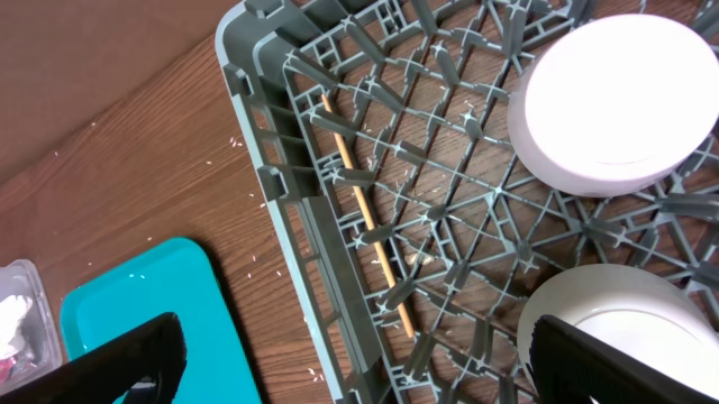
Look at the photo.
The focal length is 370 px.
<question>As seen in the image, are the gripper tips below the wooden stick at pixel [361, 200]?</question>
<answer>Yes.</answer>
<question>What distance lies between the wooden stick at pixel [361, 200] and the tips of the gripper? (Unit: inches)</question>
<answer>Around 9.6 in to the wooden stick at pixel [361, 200].</answer>
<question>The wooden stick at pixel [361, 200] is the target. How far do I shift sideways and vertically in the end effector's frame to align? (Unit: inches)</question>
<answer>The sideways and vertical offset from the gripper's axis to the wooden stick at pixel [361, 200] is 0.1 in right and 2.7 in down.</answer>
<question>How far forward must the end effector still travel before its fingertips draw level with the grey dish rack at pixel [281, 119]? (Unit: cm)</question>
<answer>Roughly 27.9 cm ahead of the tips.</answer>
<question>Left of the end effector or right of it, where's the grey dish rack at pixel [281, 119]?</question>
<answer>Left, that's it.</answer>
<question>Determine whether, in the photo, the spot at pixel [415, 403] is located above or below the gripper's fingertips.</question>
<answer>In the photo, the spot at pixel [415, 403] is below the gripper's fingertips.</answer>
